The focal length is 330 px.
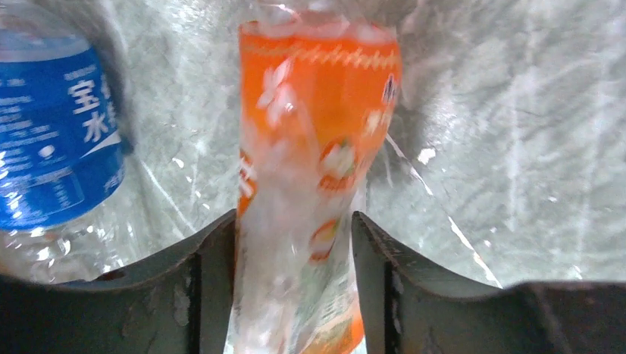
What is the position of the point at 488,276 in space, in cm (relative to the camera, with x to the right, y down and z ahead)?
(9.6, 5.4, 17.8)

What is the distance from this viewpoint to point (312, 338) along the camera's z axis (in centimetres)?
14.2

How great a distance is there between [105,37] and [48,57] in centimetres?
3.8

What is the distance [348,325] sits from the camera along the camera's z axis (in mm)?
158

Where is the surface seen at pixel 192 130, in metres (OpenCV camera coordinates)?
(-0.062, -0.024, 0.167)

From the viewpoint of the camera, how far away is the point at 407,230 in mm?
173

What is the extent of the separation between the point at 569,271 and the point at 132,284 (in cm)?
19.8

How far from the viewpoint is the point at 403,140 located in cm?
14.7

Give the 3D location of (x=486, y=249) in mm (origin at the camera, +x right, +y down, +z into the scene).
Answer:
(90, 38, 169)

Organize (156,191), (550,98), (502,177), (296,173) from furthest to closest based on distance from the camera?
(156,191) → (502,177) → (550,98) → (296,173)

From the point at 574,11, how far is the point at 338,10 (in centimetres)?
8.0

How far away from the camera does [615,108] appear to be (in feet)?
0.403

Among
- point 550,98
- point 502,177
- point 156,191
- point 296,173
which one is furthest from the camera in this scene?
point 156,191

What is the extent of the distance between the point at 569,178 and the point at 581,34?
0.060 meters

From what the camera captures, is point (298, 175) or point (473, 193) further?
point (473, 193)

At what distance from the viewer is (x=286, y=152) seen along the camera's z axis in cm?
10.2

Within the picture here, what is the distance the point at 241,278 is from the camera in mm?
122

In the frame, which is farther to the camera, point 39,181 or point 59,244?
point 59,244

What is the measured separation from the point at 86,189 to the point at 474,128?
6.71 inches

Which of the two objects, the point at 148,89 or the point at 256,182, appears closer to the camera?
the point at 256,182

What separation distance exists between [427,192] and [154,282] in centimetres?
12.7

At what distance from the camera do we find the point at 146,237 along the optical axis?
220 millimetres

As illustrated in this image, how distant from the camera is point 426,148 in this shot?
0.481ft
